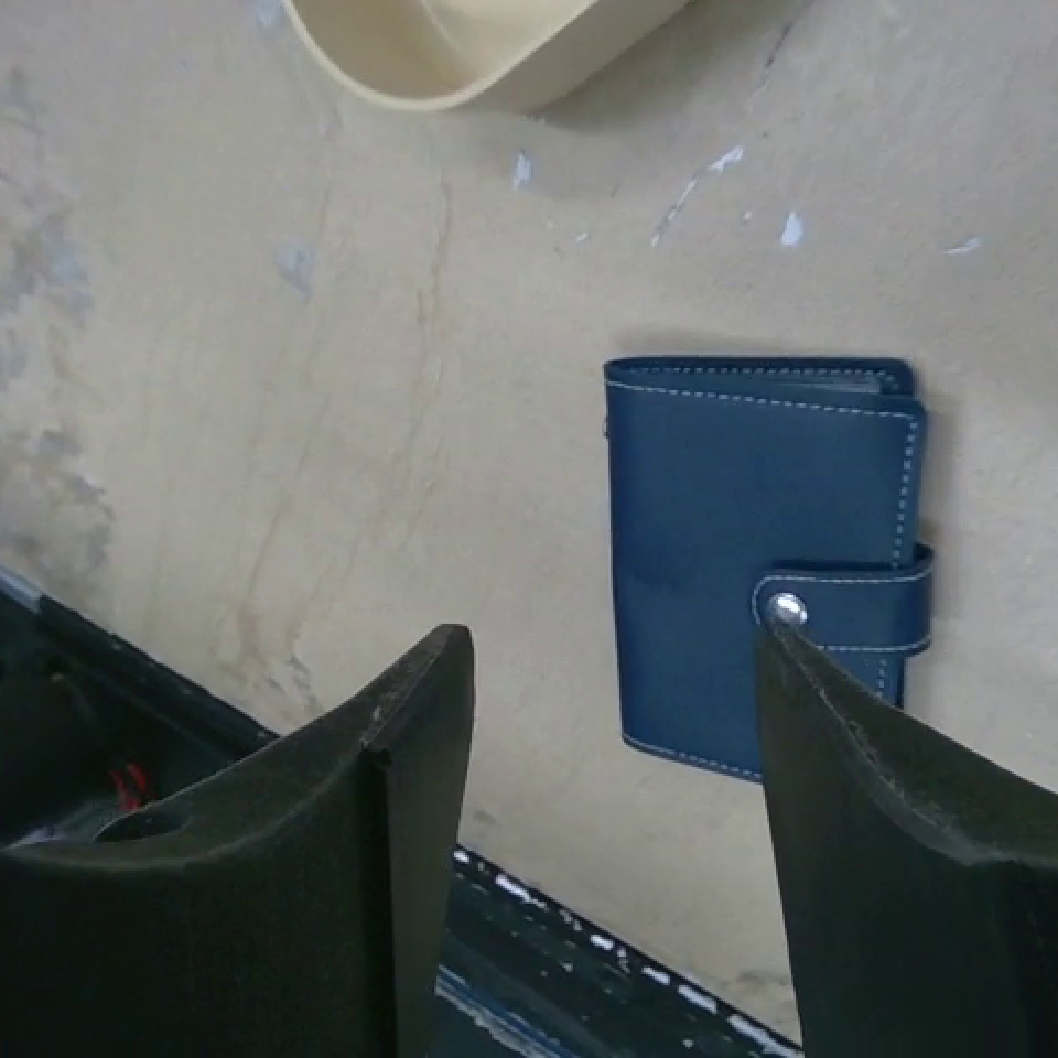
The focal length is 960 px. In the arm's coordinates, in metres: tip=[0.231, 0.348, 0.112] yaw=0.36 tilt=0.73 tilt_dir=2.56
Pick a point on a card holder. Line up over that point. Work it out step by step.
Card holder: pixel (763, 441)
Going straight down, the gripper lands at: (787, 507)
Offset right in the picture ≈ -0.006 m
Offset up in the picture ≈ 0.014 m
Picture right, in the arm's axes = (cos(yaw), sin(yaw)) = (cos(0.36), sin(0.36)) = (0.936, 0.352)
Picture up, in the arm's axes = (-sin(yaw), cos(yaw)) = (-0.352, 0.936)
Move = offset right · picture right + offset up · picture up = -0.006 · (0.936, 0.352) + 0.014 · (-0.352, 0.936) = (-0.011, 0.011) m
New position = tip + move = (0.231, 0.348) + (-0.011, 0.011) = (0.220, 0.359) m
Length of the move = √((-0.011)² + 0.011²) = 0.016 m
Lined up before the move (within 0.02 m)? 0.016 < 0.02, so yes
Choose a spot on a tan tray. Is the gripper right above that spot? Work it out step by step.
Tan tray: pixel (419, 54)
Going straight down, the gripper lands at: (787, 507)
Offset right in the picture ≈ -0.092 m
Offset up in the picture ≈ 0.100 m
Picture right, in the arm's axes = (cos(yaw), sin(yaw)) = (cos(0.36), sin(0.36)) = (0.936, 0.352)
Picture up, in the arm's axes = (-sin(yaw), cos(yaw)) = (-0.352, 0.936)
Move = offset right · picture right + offset up · picture up = -0.092 · (0.936, 0.352) + 0.100 · (-0.352, 0.936) = (-0.121, 0.061) m
New position = tip + move = (0.231, 0.348) + (-0.121, 0.061) = (0.110, 0.409) m
Length of the move = √((-0.121)² + 0.061²) = 0.136 m
Lined up (within 0.02 m)? 0.136 ≥ 0.02, so no
